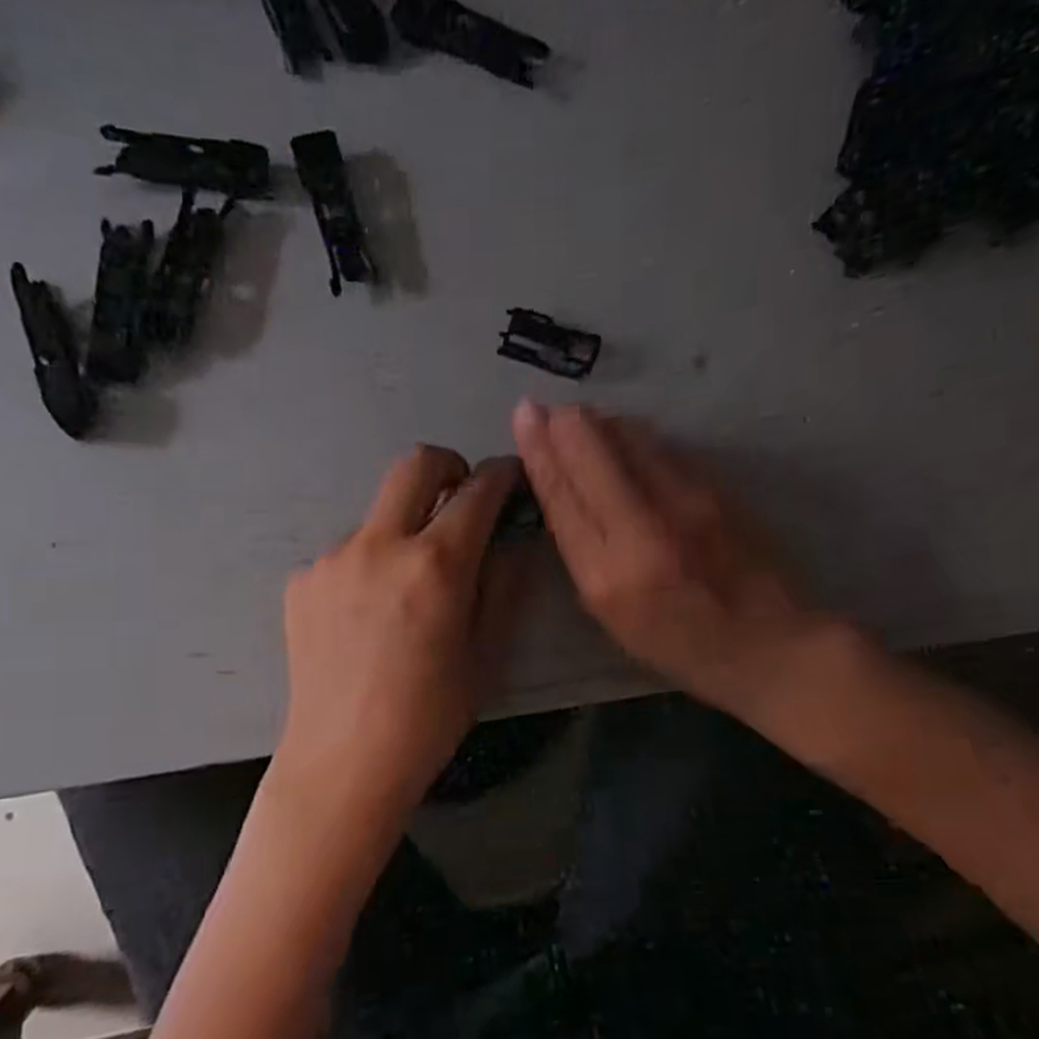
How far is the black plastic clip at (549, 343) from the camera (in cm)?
33.1
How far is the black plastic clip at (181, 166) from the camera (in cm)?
33.1
